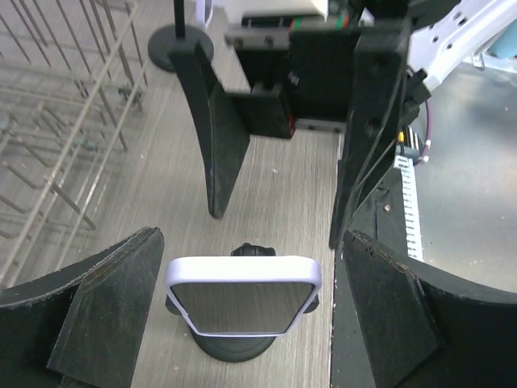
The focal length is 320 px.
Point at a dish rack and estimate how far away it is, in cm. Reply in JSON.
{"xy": [74, 81], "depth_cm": 48.8}
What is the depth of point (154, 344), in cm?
35.0
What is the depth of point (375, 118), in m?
0.167
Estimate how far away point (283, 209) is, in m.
0.448
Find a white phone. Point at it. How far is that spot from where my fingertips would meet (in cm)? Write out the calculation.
Where the fingertips would meet: pixel (252, 234), depth ≈ 14.9 cm
White phone: pixel (224, 295), depth ≈ 16.1 cm
Ahead = object depth − fingertip depth = 16.1 − 14.9 = 1.2 cm
Right of the fingertips ≈ -1.4 cm
Down from the fingertips ≈ 3.2 cm
Total distance = √(ahead² + right² + down²) = √(1.2² + (-1.4)² + 3.2²) = 3.7 cm
